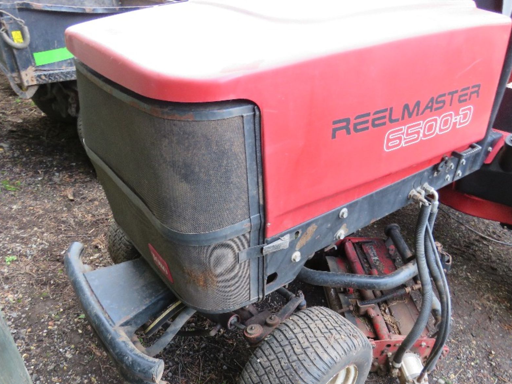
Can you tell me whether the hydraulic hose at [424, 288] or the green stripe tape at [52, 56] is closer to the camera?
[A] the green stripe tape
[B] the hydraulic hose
B
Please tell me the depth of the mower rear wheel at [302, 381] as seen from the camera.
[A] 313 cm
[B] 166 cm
B
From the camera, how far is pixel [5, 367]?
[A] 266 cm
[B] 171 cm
B
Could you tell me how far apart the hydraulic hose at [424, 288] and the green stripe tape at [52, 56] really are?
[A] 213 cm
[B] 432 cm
A
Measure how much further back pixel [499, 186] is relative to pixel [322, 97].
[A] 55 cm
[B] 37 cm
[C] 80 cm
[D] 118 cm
C
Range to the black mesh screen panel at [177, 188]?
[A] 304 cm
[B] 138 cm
B
